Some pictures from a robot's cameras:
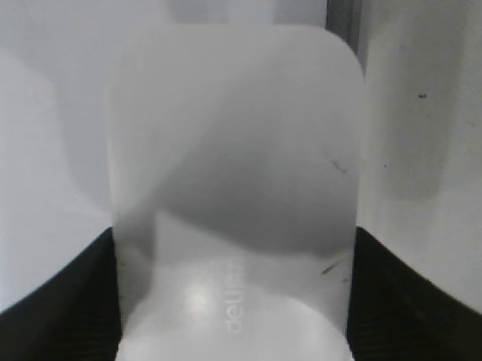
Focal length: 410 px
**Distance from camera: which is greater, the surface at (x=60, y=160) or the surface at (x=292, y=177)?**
surface at (x=60, y=160)

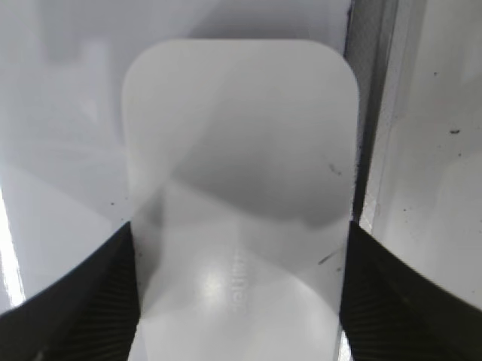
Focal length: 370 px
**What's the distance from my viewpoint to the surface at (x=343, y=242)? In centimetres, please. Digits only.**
10

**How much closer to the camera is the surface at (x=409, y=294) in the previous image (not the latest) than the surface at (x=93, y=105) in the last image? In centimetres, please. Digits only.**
4

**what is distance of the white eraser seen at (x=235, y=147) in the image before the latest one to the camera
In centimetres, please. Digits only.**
10

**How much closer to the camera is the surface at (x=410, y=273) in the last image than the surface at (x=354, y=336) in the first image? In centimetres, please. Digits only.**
2

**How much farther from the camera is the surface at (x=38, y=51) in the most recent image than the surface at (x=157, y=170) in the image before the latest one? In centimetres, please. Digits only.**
2

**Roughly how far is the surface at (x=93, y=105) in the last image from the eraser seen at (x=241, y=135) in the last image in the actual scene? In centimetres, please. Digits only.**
6

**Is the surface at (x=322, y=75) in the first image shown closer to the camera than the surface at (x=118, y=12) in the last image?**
Yes.

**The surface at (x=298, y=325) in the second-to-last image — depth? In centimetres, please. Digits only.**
11

